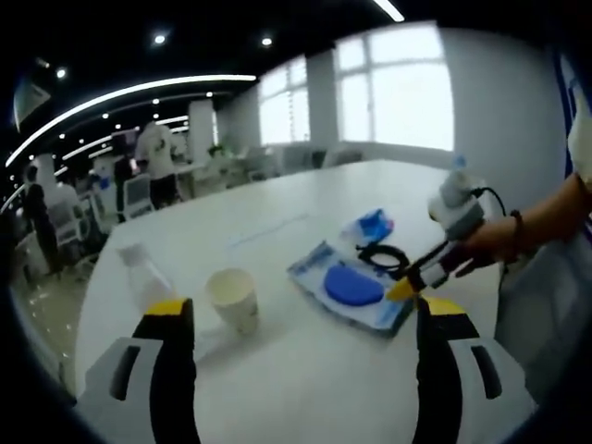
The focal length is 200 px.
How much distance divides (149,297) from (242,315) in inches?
4.49

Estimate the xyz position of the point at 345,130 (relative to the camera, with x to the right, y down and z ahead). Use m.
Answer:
(0.623, -1.292, 2.698)

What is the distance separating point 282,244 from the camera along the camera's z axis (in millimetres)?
460

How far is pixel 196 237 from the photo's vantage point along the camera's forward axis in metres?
0.511

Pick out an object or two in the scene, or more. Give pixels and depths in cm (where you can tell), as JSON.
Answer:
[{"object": "clear bottle", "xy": [147, 278]}, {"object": "packet", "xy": [319, 267], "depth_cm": 35.3}, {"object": "paper cup", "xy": [232, 300], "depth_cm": 20.0}]

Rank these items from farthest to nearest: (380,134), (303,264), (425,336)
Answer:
(380,134)
(303,264)
(425,336)

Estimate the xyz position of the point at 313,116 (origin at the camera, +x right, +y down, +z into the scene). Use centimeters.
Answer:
(15.9, -172.6, 304.4)

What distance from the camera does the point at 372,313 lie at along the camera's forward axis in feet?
0.797

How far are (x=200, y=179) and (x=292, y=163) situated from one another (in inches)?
53.23

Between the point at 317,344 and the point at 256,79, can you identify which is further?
the point at 256,79

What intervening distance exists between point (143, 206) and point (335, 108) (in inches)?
117.10

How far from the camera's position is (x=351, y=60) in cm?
214.4

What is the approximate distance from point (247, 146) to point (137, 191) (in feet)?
12.200

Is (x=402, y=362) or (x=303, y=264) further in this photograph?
(x=303, y=264)

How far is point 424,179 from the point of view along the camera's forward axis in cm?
105.3

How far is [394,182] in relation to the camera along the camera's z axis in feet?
3.232

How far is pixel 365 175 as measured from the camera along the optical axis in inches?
46.09

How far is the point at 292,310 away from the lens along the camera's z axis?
10.75 inches
